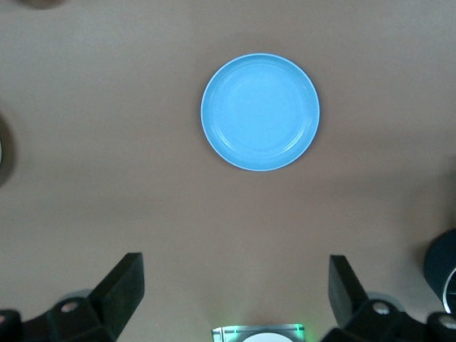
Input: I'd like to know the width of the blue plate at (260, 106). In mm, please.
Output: Approx. 199 mm
